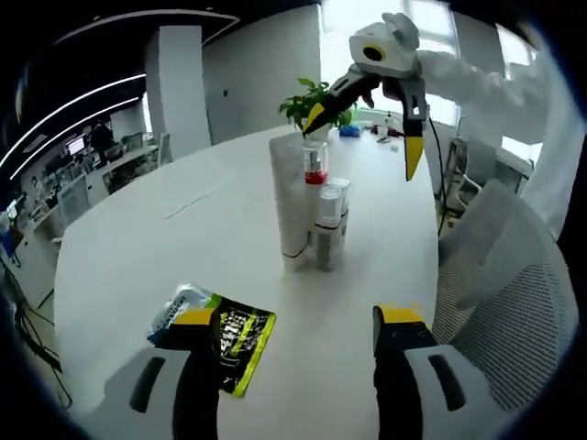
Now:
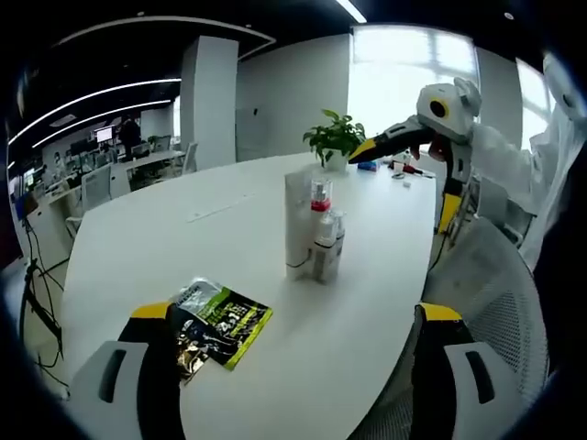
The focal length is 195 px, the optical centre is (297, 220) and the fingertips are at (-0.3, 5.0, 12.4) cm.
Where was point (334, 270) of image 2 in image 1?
[340, 254]
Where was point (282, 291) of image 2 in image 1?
[282, 290]
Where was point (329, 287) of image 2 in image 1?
[336, 274]
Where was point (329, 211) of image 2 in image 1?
[328, 183]
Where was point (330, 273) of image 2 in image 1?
[336, 258]
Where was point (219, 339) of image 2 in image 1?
[219, 361]
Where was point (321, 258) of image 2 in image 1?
[326, 242]
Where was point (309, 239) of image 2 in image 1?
[308, 221]
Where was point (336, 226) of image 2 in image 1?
[340, 201]
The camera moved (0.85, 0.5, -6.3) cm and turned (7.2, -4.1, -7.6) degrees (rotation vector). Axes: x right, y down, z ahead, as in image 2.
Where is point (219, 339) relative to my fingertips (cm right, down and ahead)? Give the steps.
Same point in image 1: (219, 361)
Lens distortion: too large to triangulate
Depth by eye ≈ 21.4 cm
Right of the camera ≈ -10.7 cm
Down from the camera ≈ 16.2 cm
Offset = (right, down, depth) − fingertips = (-10.7, 16.2, 21.4) − (-0.3, 5.0, 12.4) = (-10.4, 11.2, 9.0) cm
Between the fingers? no
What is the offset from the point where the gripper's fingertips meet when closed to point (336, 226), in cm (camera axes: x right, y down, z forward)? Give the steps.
Same point in image 1: (340, 201)
Lens distortion: small
Without the rotation = (340, 201) rotated by (-7.2, 4.1, 7.6) degrees = (355, 232)
Disparity in x = 355 − 336 = 19 px
Pixels from centre = 355 − 297 = 58 px
Depth = (focal length × move right − pixels from centre × move ahead) ÷ disparity = (195 × 0.85 − 58 × (-6.3)) ÷ 19 = (165.75 − (-365.4)) ÷ 19 = 531.15 ÷ 19 = 28.0 cm
Right of the camera = (x − centre x) × depth ÷ focal length = (336 − 297) × 28.0 ÷ 195 = 5.6 cm
Down from the camera = (y − centre y) × depth ÷ focal length = (226 − 220) × 28.0 ÷ 195 = 0.9 cm
Offset = (right, down, depth) − fingertips = (5.6, 0.9, 28.0) − (-0.3, 5.0, 12.4) = (5.9, -4.1, 15.6) cm
Between the fingers? no
